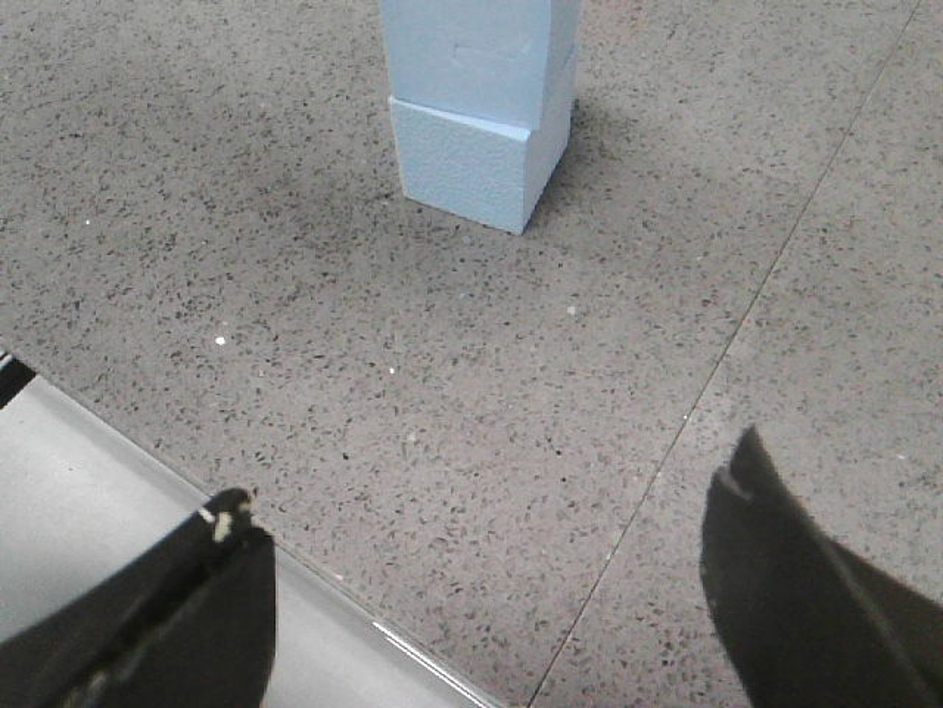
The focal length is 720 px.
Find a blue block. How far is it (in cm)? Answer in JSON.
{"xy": [482, 170], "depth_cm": 30.0}
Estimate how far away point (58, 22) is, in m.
0.403
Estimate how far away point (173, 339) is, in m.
0.304
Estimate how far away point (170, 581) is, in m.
0.085
